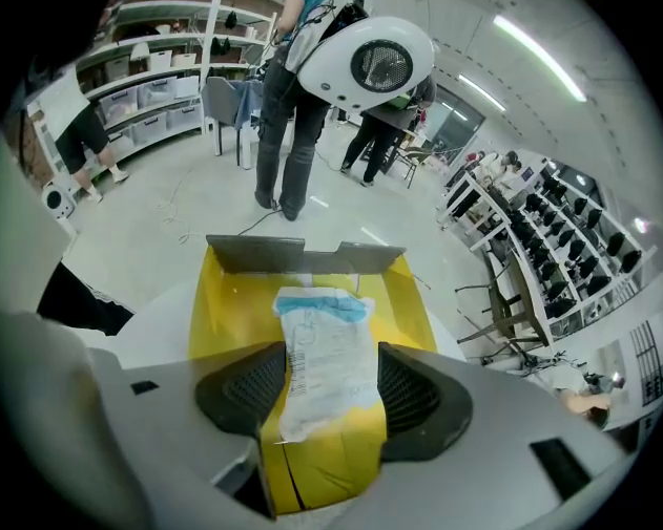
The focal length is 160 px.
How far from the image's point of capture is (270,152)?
0.82 m

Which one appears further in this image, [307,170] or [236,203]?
[236,203]

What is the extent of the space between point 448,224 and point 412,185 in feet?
3.15

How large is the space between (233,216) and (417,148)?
2834 millimetres

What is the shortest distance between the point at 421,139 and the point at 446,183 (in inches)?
58.86

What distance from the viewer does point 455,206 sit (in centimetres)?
177.3

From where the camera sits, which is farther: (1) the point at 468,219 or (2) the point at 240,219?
(1) the point at 468,219

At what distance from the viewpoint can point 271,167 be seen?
0.90m

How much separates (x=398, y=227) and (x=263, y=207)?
4.369 ft

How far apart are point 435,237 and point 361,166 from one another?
4.863 ft

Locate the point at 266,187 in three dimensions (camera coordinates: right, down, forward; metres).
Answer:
(-0.452, -0.541, 0.991)

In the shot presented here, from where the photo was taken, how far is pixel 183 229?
2.649 feet

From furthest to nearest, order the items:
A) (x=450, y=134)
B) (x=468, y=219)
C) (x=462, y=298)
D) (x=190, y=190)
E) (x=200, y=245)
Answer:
1. (x=450, y=134)
2. (x=468, y=219)
3. (x=462, y=298)
4. (x=190, y=190)
5. (x=200, y=245)

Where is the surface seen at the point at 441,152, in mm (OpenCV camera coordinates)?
(3595, -3646, 3894)

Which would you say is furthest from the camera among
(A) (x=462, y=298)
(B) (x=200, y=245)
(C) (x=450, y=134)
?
(C) (x=450, y=134)

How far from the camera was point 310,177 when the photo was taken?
5.051ft

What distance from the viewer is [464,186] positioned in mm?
2165

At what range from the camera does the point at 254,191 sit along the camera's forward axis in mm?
1157

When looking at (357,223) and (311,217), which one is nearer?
(311,217)

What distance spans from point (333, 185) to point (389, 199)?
75.4 cm

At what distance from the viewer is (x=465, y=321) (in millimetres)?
1232

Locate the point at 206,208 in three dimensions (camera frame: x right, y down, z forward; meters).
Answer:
(-0.906, -0.410, 0.938)

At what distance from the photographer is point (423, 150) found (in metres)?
1.99
